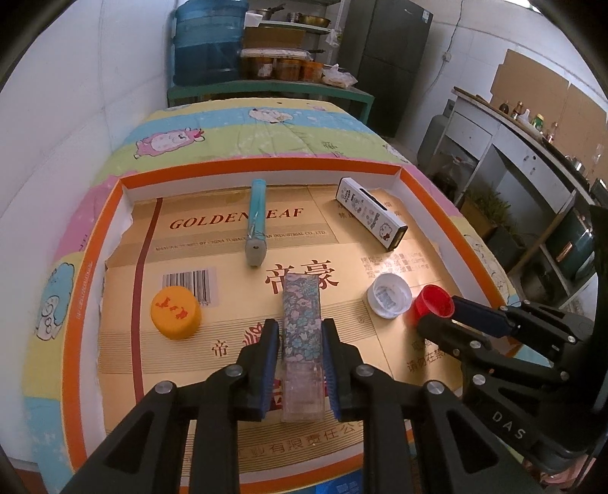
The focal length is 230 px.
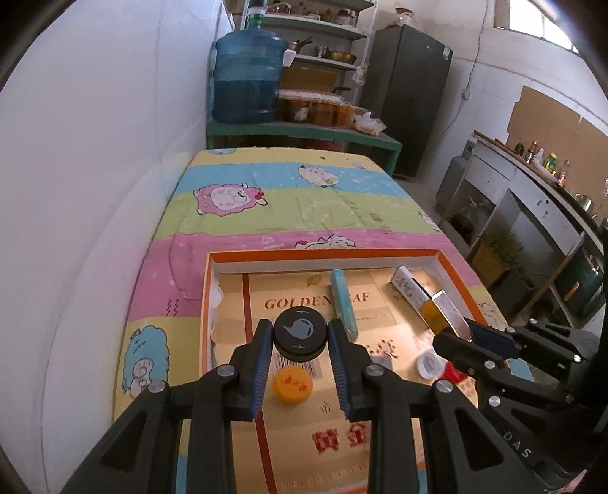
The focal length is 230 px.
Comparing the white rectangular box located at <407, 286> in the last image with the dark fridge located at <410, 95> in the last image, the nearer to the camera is the white rectangular box.
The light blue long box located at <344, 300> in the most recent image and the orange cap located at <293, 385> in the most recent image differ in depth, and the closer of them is the orange cap.
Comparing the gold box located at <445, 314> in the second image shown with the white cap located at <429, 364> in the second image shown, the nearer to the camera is the gold box.
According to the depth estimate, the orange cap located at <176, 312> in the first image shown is 11.1 centimetres from the camera.
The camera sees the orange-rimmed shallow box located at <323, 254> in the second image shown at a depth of 25.1 centimetres.
